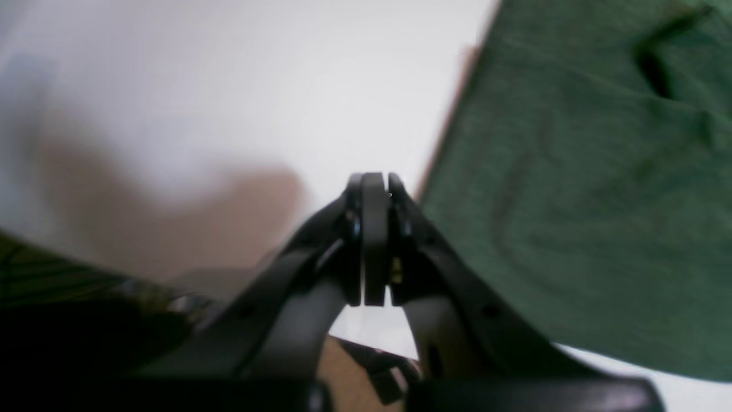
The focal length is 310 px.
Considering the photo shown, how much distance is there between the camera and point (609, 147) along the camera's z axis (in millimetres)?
166

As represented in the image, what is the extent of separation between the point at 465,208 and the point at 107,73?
0.750 ft

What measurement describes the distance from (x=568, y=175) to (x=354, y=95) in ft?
0.414

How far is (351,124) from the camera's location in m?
0.179

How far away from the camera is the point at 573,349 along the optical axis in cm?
16.1

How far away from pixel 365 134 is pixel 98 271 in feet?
0.605

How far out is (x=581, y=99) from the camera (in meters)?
0.168

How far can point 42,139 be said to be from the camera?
0.185 meters

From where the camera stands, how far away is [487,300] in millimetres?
65

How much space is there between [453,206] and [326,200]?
2.79 inches

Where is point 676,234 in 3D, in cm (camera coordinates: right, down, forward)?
(16.2, 1.4, 16.3)

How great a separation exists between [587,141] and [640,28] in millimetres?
70

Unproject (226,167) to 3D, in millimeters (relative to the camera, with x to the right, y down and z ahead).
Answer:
(-86, -24, 184)

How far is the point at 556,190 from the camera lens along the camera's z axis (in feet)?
0.548

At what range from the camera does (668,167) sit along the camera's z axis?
16.5cm

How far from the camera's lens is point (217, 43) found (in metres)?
0.187

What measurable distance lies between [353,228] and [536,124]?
13.3 cm

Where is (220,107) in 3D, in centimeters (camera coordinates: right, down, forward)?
(-9.1, -6.1, 18.5)
